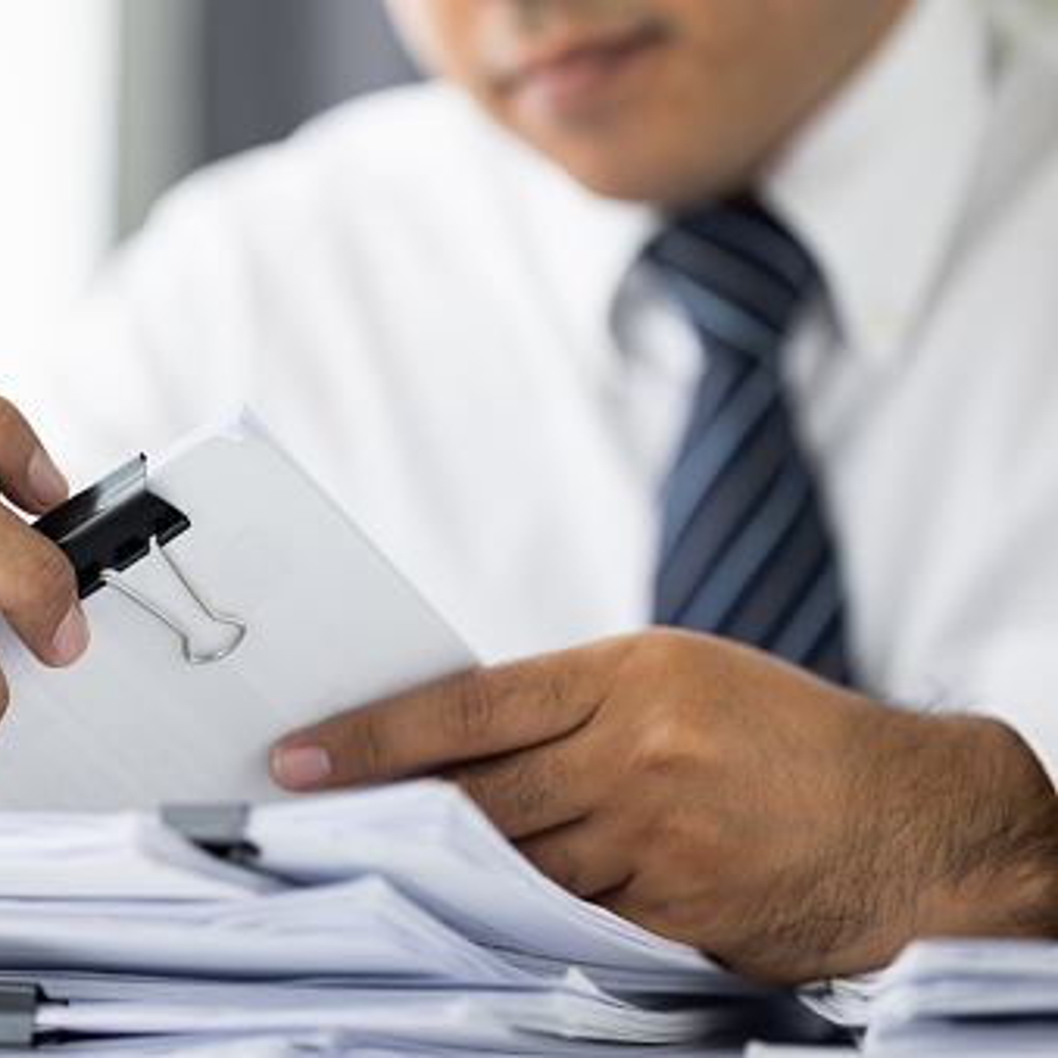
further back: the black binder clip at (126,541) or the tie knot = tie knot
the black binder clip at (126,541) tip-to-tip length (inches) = 2.1
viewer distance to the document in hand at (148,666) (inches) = 26.8
